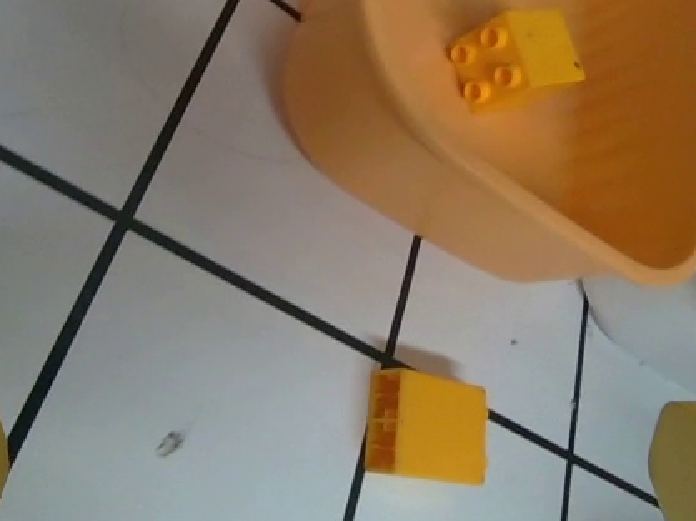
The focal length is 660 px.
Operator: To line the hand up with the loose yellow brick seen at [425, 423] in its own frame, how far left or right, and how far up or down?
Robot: right 3.1 cm and down 8.3 cm
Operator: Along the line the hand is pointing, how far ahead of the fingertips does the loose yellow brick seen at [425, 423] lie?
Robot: ~8.3 cm
